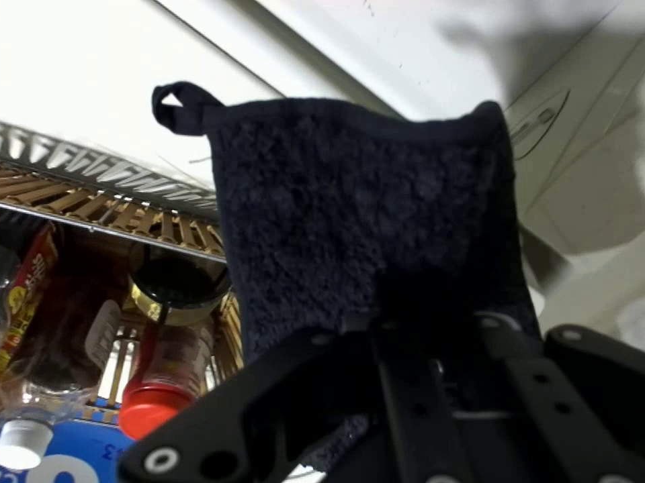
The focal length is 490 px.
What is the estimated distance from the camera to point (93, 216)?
1.253ft

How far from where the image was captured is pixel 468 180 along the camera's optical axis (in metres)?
0.133

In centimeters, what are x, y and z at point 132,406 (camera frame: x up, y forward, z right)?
(-14.8, 44.1, -17.0)

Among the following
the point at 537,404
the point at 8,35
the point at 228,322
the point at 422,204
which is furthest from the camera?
the point at 228,322

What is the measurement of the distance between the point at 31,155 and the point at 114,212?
9.2 centimetres

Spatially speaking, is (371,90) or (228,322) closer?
(371,90)

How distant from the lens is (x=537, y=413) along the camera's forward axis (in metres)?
0.087

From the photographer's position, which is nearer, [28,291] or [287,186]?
[287,186]

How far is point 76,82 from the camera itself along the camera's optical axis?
375mm

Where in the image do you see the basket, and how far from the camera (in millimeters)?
[74, 202], 390 millimeters

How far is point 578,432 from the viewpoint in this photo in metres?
0.081

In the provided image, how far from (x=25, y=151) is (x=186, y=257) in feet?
0.524

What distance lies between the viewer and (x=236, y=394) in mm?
100

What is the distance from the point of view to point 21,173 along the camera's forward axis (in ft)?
1.336

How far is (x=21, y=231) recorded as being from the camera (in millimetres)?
381

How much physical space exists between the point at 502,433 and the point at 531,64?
0.368m

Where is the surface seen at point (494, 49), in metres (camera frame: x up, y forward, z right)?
(0.148, 0.378, 0.132)

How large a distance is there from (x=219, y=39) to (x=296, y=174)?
262 millimetres
